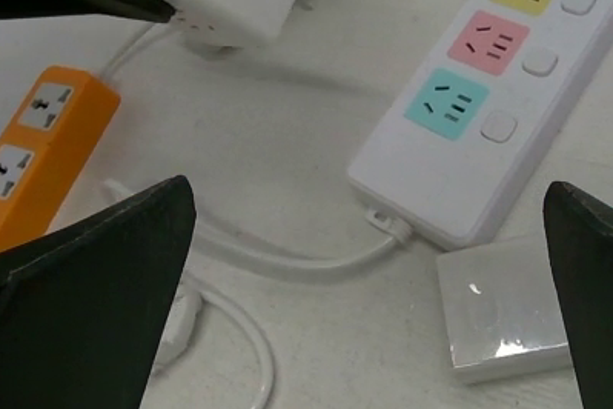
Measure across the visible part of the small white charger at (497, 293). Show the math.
Actual size ~ 5.6 cm
Endpoints: (488, 245), (514, 376)
Size in the image = sqrt((514 - 488)**2 + (376 - 245)**2) = 134 px
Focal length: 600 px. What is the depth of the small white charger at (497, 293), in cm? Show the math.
Depth = focal length * actual size / size in the image = 600 * 5.6 / 134 = 25.1 cm
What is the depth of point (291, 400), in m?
0.29
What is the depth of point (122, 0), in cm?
21.5
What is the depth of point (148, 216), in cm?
12.6
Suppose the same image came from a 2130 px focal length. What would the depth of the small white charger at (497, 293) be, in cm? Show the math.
Depth = focal length * actual size / size in the image = 2130 * 5.6 / 134 = 89.0 cm
